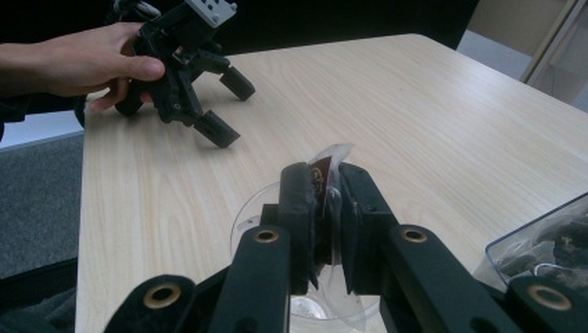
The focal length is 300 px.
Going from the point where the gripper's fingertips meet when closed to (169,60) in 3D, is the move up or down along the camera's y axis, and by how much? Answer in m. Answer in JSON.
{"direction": "up", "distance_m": 0.102}

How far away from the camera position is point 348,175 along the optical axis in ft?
0.302

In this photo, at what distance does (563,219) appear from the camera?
0.579 feet

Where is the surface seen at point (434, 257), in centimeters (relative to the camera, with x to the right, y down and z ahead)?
(2.9, 1.9, 6.2)

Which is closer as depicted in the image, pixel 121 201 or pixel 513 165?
pixel 121 201

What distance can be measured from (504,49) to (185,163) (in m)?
1.726

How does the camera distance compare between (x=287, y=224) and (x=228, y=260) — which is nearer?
(x=287, y=224)

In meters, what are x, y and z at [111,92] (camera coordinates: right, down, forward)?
(-0.185, -0.075, 0.304)

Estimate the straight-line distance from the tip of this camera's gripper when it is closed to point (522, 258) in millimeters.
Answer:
150

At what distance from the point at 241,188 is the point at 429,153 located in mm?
197

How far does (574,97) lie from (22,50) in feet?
6.052

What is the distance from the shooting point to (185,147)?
0.989 feet

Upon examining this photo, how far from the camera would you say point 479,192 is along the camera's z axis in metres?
0.279

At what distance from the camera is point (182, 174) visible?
0.274 meters

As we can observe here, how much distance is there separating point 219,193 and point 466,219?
0.211 meters

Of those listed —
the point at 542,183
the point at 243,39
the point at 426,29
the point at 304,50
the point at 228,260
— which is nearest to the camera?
the point at 228,260

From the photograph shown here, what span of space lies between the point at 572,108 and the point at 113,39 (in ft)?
1.838

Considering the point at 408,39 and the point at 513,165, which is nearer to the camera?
the point at 513,165

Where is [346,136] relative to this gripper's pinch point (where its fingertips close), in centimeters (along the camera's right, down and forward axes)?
(4.8, -3.9, 21.6)

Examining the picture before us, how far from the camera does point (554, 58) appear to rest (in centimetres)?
132.8

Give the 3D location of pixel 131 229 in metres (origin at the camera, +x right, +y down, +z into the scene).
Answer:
(-0.124, 0.048, 0.228)

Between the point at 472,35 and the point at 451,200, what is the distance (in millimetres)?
1642

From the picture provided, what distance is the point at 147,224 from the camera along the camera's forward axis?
0.233 m

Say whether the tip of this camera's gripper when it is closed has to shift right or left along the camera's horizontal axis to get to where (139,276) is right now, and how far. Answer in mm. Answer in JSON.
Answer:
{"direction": "left", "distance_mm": 113}

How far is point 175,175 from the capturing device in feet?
0.896

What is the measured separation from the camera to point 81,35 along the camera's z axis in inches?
10.66

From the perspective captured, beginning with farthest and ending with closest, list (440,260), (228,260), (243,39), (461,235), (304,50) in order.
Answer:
(243,39)
(304,50)
(461,235)
(228,260)
(440,260)
